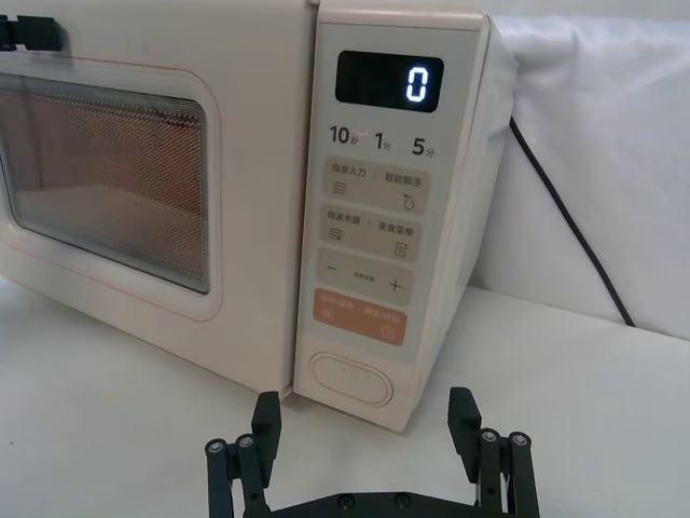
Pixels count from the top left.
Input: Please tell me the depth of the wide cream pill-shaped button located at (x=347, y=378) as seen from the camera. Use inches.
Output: Its depth is about 10.7in.
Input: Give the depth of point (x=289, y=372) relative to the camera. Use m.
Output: About 0.294m from the camera.
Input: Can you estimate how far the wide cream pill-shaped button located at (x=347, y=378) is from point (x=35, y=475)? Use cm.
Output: roughly 18.2cm
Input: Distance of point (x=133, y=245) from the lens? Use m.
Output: Close to 0.321m.
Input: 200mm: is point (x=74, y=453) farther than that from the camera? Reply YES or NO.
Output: YES
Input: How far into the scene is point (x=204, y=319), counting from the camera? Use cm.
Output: About 30.9cm from the camera.
